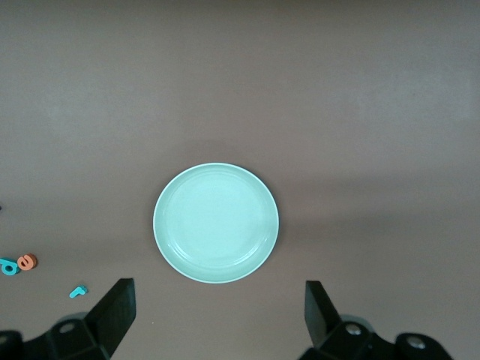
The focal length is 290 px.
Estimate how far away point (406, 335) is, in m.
0.101
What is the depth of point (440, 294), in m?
0.515
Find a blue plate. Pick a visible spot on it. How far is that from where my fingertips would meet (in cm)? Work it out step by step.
Where the fingertips would meet: at (222, 286), depth ~ 16.4 cm
Blue plate: at (215, 214), depth ~ 47.8 cm
Ahead = object depth - fingertip depth = 47.8 - 16.4 = 31.4 cm
Right of the fingertips ~ -3.2 cm
Down from the fingertips ~ -0.6 cm
Straight-line distance = sqrt(ahead**2 + right**2 + down**2) = sqrt(31.4**2 + (-3.2)**2 + (-0.6)**2) = 31.6 cm
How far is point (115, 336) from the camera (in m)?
0.126
